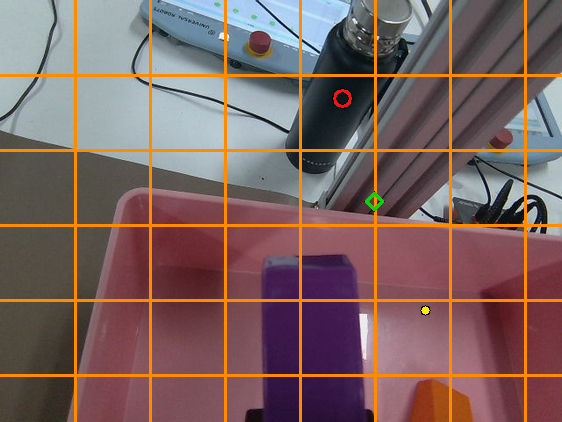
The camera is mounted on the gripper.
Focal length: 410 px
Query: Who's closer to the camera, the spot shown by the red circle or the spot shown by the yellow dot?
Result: The spot shown by the yellow dot is closer to the camera.
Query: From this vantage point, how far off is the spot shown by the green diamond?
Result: The spot shown by the green diamond sits about 30.7 cm away.
